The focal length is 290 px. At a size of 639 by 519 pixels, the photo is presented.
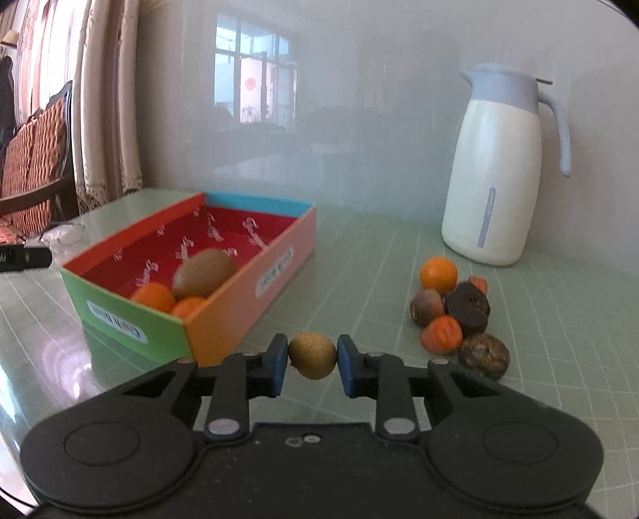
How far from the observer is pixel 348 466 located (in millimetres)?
47

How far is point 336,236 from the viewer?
40.3 cm

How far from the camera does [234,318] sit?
0.667 feet

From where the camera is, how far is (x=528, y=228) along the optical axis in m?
0.322

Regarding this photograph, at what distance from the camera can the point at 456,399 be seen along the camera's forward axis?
0.213ft

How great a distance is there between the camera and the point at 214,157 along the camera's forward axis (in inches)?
23.11

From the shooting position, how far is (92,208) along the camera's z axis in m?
0.613

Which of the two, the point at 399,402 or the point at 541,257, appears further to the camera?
the point at 541,257

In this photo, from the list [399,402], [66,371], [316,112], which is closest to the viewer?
[399,402]

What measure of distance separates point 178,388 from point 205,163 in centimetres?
63.2

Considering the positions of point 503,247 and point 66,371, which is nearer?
point 66,371

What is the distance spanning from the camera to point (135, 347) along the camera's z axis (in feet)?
0.622

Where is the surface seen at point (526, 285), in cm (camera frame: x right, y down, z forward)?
(26.4, 1.4, 30.3)

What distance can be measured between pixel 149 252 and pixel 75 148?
581 millimetres

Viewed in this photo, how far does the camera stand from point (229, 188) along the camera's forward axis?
60.6 cm

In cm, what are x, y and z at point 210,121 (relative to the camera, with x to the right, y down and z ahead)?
(-22.3, -32.7, 55.3)

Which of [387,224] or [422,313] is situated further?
[387,224]

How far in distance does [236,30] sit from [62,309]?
579mm

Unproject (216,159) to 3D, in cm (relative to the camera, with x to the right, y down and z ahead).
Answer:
(-21.0, -24.8, 58.7)

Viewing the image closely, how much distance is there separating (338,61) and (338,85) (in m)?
0.046

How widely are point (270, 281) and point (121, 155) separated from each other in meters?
0.655

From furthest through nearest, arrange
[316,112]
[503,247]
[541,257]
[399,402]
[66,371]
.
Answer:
[316,112]
[541,257]
[503,247]
[66,371]
[399,402]

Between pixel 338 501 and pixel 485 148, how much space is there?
1.235ft
